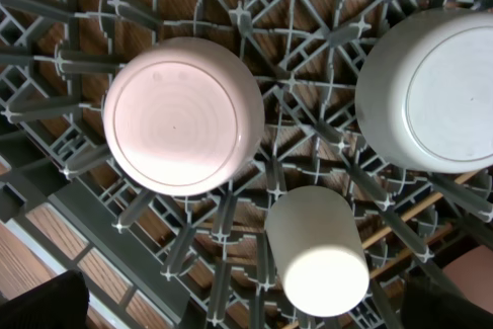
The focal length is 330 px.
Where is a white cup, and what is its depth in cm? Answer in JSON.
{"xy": [316, 243], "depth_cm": 21.0}
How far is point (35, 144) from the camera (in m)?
0.30
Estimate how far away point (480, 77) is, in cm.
19.7
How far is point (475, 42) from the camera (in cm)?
19.1
